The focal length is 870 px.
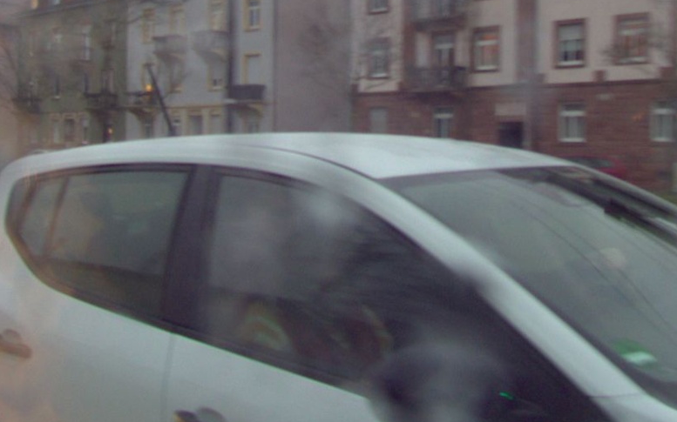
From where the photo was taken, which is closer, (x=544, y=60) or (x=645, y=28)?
(x=645, y=28)

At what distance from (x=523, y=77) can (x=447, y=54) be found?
452 cm

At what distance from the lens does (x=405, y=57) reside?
145 feet

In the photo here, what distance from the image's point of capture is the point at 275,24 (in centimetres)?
5016

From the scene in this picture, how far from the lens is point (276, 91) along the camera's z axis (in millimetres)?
50378

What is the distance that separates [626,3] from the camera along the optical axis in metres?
37.3

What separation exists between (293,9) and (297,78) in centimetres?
403

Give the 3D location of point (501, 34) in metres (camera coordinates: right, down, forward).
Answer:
(7.71, -8.15, 40.78)

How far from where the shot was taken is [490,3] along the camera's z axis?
41051 mm

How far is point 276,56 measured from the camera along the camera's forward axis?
50.2m

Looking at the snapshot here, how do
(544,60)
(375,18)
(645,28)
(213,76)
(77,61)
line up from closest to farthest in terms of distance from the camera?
(645,28)
(544,60)
(375,18)
(213,76)
(77,61)

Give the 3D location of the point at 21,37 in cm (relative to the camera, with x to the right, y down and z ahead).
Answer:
(-2541, -1349, 6789)

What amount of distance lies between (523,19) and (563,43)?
2.13 meters

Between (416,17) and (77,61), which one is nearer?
(416,17)

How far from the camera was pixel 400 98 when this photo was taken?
45.0m

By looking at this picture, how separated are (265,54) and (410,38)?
35.0ft

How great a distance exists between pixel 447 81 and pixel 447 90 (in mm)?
796

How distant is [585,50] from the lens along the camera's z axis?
38560 millimetres

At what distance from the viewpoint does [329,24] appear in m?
53.6

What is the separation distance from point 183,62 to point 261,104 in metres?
7.77

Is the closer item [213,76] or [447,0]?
[447,0]

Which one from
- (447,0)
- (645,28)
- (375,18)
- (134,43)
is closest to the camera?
(645,28)

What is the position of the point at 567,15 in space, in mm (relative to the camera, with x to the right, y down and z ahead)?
(10351, -8615, 38953)
